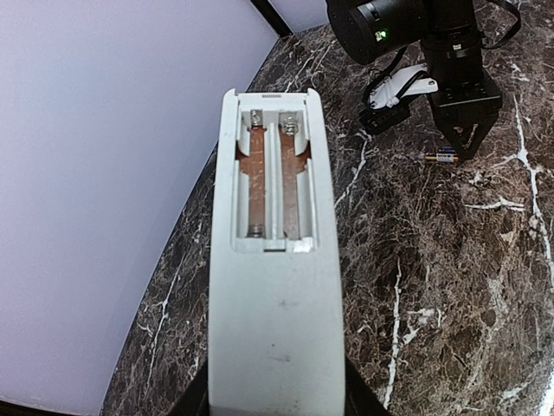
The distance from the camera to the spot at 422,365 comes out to 235 mm.
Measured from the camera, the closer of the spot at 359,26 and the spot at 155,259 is the spot at 359,26.
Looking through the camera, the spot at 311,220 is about 82 mm away.
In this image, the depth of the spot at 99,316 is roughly 530 mm.
